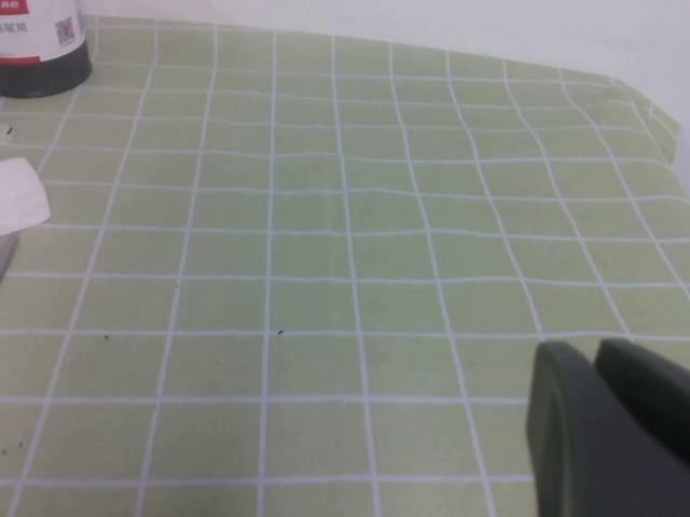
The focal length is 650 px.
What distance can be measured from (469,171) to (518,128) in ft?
0.211

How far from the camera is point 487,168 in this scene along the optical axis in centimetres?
37.5

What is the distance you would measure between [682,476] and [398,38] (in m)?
0.433

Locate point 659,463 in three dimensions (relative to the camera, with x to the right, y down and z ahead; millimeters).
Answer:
(37, 23, 75)

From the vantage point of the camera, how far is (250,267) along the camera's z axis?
29.6 centimetres

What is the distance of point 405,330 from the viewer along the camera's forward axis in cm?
27.7

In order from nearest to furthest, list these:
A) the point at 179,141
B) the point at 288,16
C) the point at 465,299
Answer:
the point at 465,299, the point at 179,141, the point at 288,16

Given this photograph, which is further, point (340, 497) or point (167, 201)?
point (167, 201)

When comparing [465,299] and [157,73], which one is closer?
[465,299]

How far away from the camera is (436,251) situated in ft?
1.040

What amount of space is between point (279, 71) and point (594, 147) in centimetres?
20.7

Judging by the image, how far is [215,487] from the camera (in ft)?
0.711

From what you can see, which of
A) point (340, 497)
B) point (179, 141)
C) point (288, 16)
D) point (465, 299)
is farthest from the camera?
point (288, 16)

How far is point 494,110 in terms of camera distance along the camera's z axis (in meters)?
0.425

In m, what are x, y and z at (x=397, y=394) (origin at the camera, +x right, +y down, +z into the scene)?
(0.024, 0.050, 0.251)

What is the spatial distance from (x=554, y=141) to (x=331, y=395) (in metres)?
0.242

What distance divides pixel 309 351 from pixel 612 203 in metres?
0.202

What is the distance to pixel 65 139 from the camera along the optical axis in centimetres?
35.7

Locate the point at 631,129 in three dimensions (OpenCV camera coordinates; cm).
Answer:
(18.9, -8.7, 41.9)

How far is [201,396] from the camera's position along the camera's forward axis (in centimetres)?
24.2

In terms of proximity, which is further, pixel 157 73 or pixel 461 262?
pixel 157 73

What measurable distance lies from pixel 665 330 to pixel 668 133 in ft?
0.793

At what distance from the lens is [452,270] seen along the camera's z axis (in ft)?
1.008
